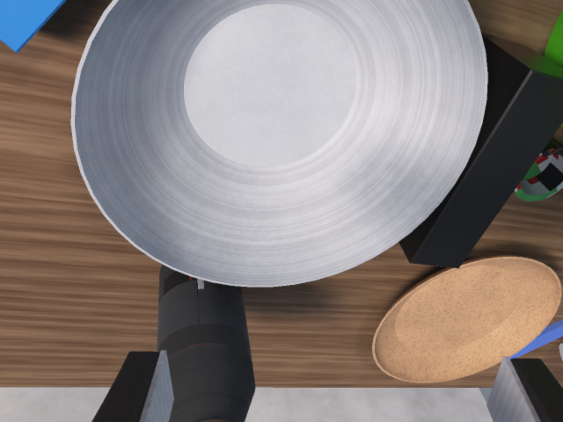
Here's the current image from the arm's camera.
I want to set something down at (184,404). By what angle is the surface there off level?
66 degrees
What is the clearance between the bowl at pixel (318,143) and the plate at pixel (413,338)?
0.084 m
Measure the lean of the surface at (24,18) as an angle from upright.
90 degrees
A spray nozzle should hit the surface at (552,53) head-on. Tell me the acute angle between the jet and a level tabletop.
3 degrees
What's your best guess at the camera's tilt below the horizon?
50 degrees
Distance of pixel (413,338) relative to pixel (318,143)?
0.194 m
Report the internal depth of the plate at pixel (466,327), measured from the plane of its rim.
0.014 m
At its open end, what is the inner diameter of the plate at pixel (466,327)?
0.132 m
